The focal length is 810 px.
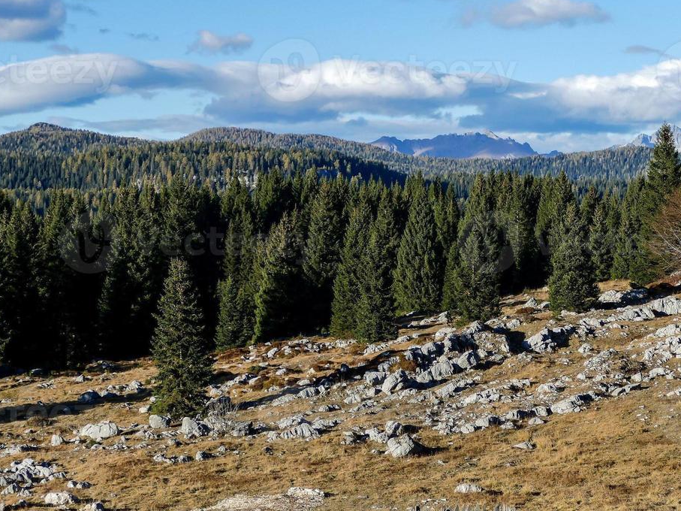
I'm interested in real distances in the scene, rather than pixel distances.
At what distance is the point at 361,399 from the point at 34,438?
844 inches

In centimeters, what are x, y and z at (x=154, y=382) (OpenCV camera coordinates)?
(-1432, 974, 6235)

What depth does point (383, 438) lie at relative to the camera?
148 ft

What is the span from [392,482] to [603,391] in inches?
674

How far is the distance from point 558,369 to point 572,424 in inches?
429

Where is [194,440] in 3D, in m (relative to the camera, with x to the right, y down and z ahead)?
(-8.85, 11.26, 49.23)

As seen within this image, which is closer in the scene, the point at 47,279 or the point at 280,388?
the point at 280,388

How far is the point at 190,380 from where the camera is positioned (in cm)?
5421

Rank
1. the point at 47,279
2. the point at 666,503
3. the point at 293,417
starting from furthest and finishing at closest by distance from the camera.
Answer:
1. the point at 47,279
2. the point at 293,417
3. the point at 666,503

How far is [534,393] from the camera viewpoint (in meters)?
50.8

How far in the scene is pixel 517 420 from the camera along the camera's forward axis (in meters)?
46.5

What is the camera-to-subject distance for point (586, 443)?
40810 mm

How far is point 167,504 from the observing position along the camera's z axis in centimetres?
3630

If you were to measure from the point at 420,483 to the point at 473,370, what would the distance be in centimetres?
2092

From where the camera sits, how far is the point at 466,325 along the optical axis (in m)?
74.2

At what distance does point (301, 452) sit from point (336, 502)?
9431 millimetres

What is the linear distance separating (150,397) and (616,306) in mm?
41005

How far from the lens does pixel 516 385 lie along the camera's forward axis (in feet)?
172

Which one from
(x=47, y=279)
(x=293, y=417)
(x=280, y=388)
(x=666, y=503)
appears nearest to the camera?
(x=666, y=503)

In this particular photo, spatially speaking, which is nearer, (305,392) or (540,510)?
(540,510)

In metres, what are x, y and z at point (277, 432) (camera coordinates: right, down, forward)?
(-3.83, 10.75, 49.21)

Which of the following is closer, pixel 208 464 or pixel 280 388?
pixel 208 464

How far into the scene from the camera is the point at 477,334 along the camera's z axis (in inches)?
2464
